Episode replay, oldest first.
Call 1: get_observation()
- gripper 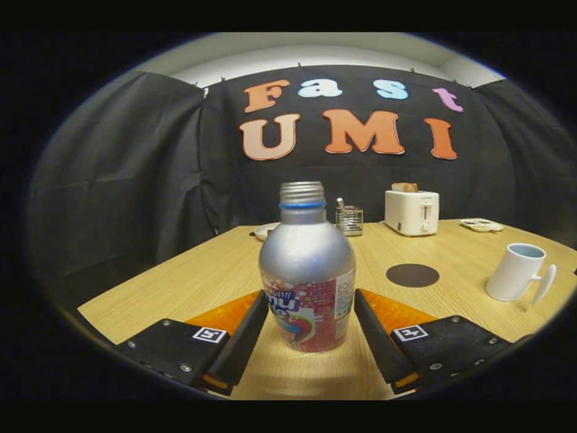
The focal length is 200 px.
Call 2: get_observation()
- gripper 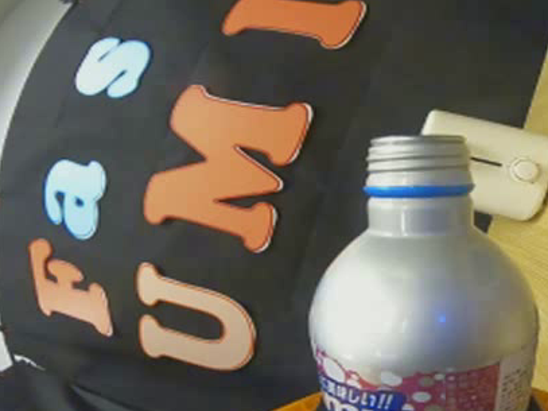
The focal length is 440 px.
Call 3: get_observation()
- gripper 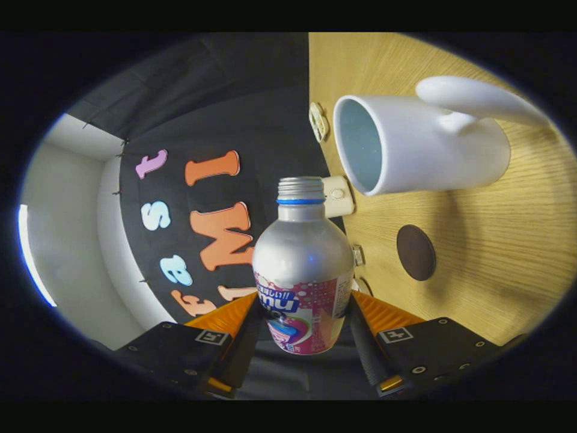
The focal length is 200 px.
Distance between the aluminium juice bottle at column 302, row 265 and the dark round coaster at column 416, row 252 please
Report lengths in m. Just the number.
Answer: 0.249
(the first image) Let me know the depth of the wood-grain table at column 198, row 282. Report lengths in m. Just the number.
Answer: 0.330
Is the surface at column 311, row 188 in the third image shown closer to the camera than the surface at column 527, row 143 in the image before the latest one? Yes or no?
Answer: Yes
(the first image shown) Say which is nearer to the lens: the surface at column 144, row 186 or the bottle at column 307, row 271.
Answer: bottle at column 307, row 271
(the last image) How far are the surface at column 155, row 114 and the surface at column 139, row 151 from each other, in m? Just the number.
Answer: 0.249
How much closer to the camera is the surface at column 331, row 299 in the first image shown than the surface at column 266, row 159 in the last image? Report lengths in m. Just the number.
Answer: 0.655
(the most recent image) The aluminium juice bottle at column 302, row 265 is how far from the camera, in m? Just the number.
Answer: 0.098
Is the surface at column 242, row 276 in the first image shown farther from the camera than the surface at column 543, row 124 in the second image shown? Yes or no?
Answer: No
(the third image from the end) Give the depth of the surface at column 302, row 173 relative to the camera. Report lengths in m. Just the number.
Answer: 0.878
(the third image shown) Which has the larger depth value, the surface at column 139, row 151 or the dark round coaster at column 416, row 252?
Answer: surface at column 139, row 151
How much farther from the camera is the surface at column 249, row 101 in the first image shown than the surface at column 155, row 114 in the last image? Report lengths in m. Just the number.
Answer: 0.220
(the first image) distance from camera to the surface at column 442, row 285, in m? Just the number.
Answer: 0.232
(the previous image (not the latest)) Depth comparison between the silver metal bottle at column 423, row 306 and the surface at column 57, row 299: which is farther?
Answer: surface at column 57, row 299
